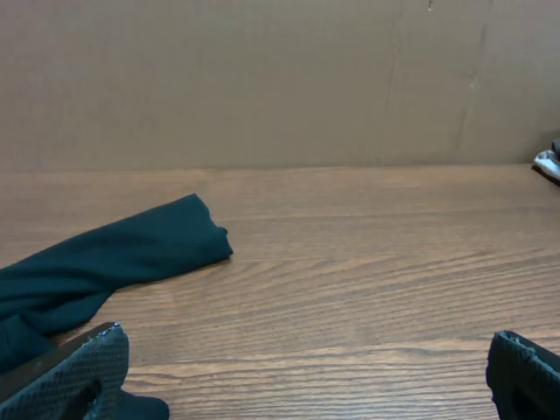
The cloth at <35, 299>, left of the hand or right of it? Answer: left
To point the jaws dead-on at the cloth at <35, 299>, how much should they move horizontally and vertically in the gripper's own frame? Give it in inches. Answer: 9.1 in left and 5.2 in down
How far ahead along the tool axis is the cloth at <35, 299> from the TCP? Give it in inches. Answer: 7.0 in
